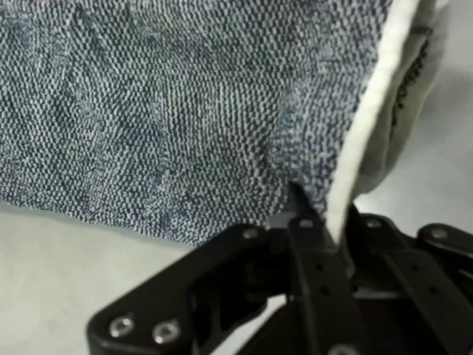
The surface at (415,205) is 0 mm above the table.
